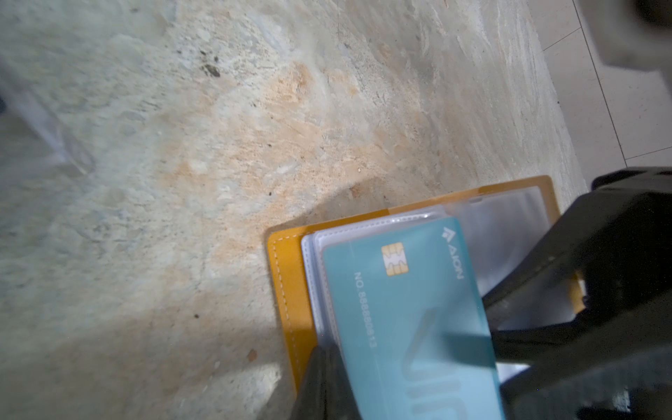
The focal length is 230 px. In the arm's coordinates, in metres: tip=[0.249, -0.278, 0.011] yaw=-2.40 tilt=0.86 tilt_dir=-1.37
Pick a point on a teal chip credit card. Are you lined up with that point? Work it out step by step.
Teal chip credit card: at (400, 309)
Going straight down, the gripper lands at: (312, 354)
Gap right in the picture ≈ 0.018 m
Gap up in the picture ≈ 0.018 m
Picture right, in the arm's axes = (cos(yaw), sin(yaw)) = (cos(-2.40), sin(-2.40)) = (-0.737, -0.675)
Picture up, in the arm's axes = (-sin(yaw), cos(yaw)) = (0.675, -0.737)
Move = gap right × picture right + gap up × picture up = 0.018 × (-0.737, -0.675) + 0.018 × (0.675, -0.737) = (-0.001, -0.025) m
Target = tip + move = (0.249, -0.278) + (-0.001, -0.025) = (0.248, -0.303) m
Length of the move = √((-0.001)² + (-0.025)²) = 0.025 m
Lined up (within 0.02 m)? 0.025 ≥ 0.02, so no
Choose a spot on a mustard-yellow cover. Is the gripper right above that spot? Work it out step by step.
Mustard-yellow cover: at (287, 291)
Going straight down, the gripper lands at: (312, 354)
Gap right in the picture ≈ -0.015 m
Gap up in the picture ≈ 0.025 m
Picture right, in the arm's axes = (cos(yaw), sin(yaw)) = (cos(-2.40), sin(-2.40)) = (-0.737, -0.675)
Picture up, in the arm's axes = (-sin(yaw), cos(yaw)) = (0.675, -0.737)
Move = gap right × picture right + gap up × picture up = -0.015 × (-0.737, -0.675) + 0.025 × (0.675, -0.737) = (0.028, -0.008) m
Target = tip + move = (0.249, -0.278) + (0.028, -0.008) = (0.277, -0.286) m
Length of the move = √(0.028² + (-0.008)²) = 0.029 m
Lined up (within 0.02 m)? 0.029 ≥ 0.02, so no
